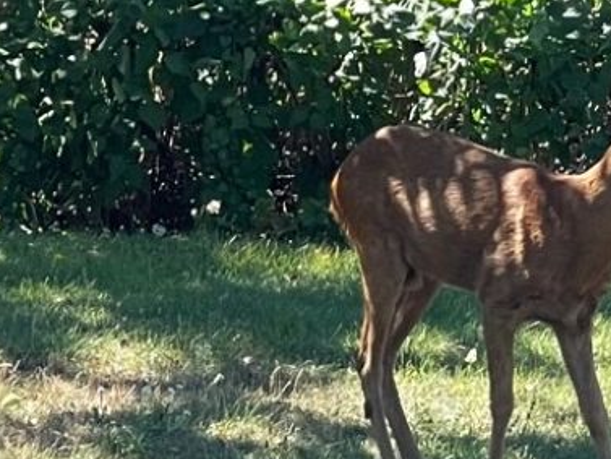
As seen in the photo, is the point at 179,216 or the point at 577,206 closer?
the point at 577,206

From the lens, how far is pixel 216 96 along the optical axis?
1054 centimetres

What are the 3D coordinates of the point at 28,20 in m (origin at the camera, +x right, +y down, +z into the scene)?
(-1.30, -0.98, 10.64)

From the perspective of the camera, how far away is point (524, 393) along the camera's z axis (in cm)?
838

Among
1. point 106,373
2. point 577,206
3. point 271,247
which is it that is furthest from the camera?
point 271,247

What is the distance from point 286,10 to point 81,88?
3.35 feet

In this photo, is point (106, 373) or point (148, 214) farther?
point (148, 214)

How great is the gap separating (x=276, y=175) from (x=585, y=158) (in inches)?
60.5

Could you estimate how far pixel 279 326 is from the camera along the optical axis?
355 inches

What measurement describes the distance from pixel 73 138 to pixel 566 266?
406 cm

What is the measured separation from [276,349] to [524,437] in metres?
1.29

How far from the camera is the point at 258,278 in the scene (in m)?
9.89

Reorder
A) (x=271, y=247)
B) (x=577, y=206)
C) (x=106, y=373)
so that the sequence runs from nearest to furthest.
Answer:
1. (x=577, y=206)
2. (x=106, y=373)
3. (x=271, y=247)

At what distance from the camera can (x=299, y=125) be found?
1058 cm

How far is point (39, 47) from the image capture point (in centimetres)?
1054

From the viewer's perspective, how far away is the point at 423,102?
34.4 feet

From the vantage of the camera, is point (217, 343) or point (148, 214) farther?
point (148, 214)

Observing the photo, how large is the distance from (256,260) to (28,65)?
1475mm

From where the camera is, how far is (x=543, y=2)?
1001 centimetres

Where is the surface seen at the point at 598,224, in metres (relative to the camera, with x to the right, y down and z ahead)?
(0.91, -0.02, 7.06)

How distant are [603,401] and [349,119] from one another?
328 centimetres

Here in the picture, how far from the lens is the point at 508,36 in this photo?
33.1 ft

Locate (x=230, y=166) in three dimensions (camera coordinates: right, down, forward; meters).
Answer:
(-0.35, -0.30, 10.67)
